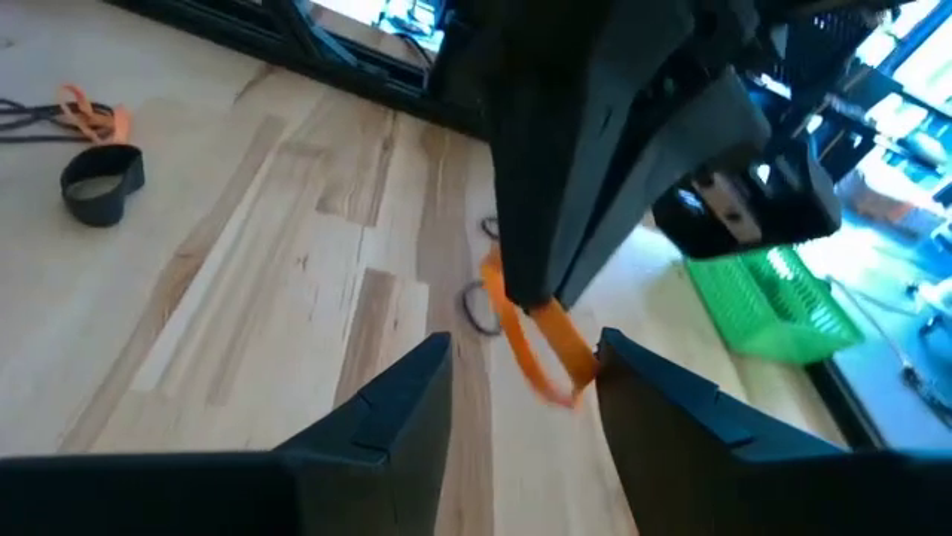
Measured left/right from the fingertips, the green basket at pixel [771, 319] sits 21.3 cm right.
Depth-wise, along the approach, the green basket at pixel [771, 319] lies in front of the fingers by 24.5 cm.
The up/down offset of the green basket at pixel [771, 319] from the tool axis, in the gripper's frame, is 11.5 cm down.
